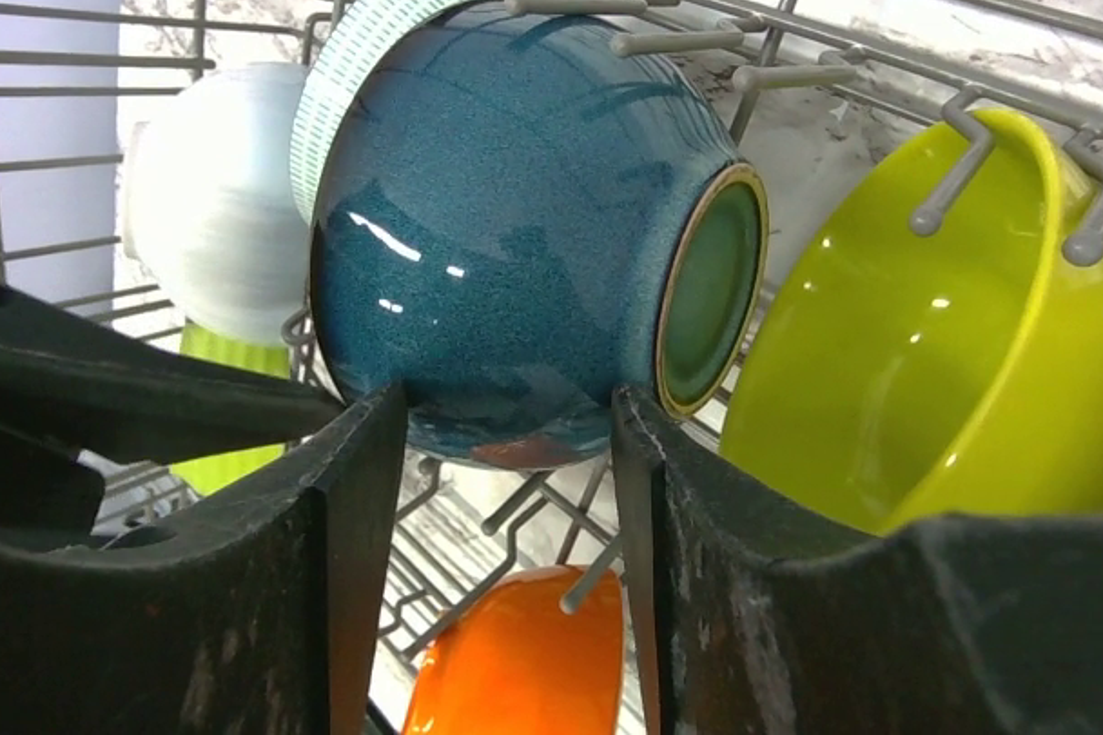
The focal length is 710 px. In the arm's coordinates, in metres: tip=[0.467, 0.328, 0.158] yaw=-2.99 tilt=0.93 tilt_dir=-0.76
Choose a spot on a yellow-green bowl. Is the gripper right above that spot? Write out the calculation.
Yellow-green bowl: at (927, 376)
Going straight down, the gripper lands at: (513, 397)
Offset right in the picture ≈ 0.058 m
Offset up in the picture ≈ -0.011 m (measured parallel to the ground, though from here the point appears above the landing spot)
Picture right, in the arm's axes = (cos(yaw), sin(yaw)) = (cos(-2.99), sin(-2.99)) = (-0.989, -0.151)
Picture up, in the arm's axes = (-sin(yaw), cos(yaw)) = (0.151, -0.989)
Move = offset right × picture right + offset up × picture up = 0.058 × (-0.989, -0.151) + (-0.011) × (0.151, -0.989) = (-0.059, 0.002) m
New position = tip + move = (0.467, 0.328) + (-0.059, 0.002) = (0.408, 0.330) m
Distance to move = √((-0.059)² + 0.002²) = 0.059 m
Lined up (within 0.02 m)? 0.059 ≥ 0.02, so no
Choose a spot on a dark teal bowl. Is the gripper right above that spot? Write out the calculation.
Dark teal bowl: at (541, 218)
Going straight down, the gripper lands at: (513, 397)
Offset right in the picture ≈ 0.010 m
Offset up in the picture ≈ 0.038 m
Picture right, in the arm's axes = (cos(yaw), sin(yaw)) = (cos(-2.99), sin(-2.99)) = (-0.989, -0.151)
Picture up, in the arm's axes = (-sin(yaw), cos(yaw)) = (0.151, -0.989)
Move = offset right × picture right + offset up × picture up = 0.010 × (-0.989, -0.151) + 0.038 × (0.151, -0.989) = (-0.004, -0.039) m
New position = tip + move = (0.467, 0.328) + (-0.004, -0.039) = (0.463, 0.289) m
Distance to move = √((-0.004)² + (-0.039)²) = 0.039 m
Lined up (within 0.02 m)? 0.039 ≥ 0.02, so no
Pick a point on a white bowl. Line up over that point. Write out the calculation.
White bowl: at (214, 225)
Going straight down, the gripper lands at: (513, 397)
Offset right in the picture ≈ -0.148 m
Offset up in the picture ≈ 0.031 m
Picture right, in the arm's axes = (cos(yaw), sin(yaw)) = (cos(-2.99), sin(-2.99)) = (-0.989, -0.151)
Picture up, in the arm's axes = (-sin(yaw), cos(yaw)) = (0.151, -0.989)
Move = offset right × picture right + offset up × picture up = -0.148 × (-0.989, -0.151) + 0.031 × (0.151, -0.989) = (0.151, -0.008) m
New position = tip + move = (0.467, 0.328) + (0.151, -0.008) = (0.618, 0.320) m
Distance to move = √(0.151² + (-0.008)²) = 0.151 m
Already lined up (within 0.02 m)? 0.151 ≥ 0.02, so no
